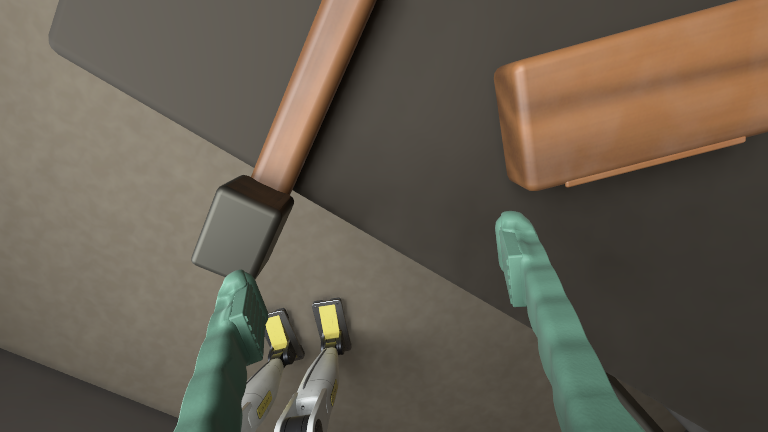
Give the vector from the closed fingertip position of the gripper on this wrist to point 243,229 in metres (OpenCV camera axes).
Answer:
(-0.100, -0.017, 0.066)

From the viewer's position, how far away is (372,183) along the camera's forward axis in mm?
303

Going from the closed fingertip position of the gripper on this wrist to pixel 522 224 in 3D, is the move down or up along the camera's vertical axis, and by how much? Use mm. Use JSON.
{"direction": "up", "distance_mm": 23}

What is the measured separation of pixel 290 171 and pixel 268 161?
19mm

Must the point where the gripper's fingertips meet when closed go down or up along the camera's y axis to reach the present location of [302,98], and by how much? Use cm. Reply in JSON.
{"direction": "up", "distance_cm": 11.8}

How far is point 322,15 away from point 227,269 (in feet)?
0.657

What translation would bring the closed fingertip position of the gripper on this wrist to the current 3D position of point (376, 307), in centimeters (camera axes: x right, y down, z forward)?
(-2.5, 31.2, 104.3)

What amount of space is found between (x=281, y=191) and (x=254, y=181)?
0.022 m

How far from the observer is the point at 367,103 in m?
0.281

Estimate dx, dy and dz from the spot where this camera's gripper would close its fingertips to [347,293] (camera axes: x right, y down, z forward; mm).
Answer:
(-129, 254, 1020)

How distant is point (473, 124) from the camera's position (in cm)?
29.0

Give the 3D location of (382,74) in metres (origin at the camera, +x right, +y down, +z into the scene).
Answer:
(-0.001, -0.118, 0.274)

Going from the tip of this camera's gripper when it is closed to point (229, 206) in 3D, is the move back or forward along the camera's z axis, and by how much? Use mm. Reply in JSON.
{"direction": "forward", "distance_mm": 60}

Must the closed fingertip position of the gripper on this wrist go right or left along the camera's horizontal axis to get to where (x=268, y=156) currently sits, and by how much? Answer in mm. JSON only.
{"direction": "left", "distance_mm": 90}

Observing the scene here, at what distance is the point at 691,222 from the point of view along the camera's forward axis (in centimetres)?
32.7

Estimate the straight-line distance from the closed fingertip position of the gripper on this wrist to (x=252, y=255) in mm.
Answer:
120

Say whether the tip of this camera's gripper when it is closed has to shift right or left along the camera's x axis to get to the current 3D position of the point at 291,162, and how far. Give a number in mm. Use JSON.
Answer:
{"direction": "left", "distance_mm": 72}

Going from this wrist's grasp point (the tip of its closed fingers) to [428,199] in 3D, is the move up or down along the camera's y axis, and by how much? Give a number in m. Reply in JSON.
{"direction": "up", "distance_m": 0.043}

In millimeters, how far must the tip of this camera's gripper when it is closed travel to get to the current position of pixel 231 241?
130

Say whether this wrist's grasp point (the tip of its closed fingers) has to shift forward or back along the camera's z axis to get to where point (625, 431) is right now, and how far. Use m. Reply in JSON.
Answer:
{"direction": "back", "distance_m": 0.110}
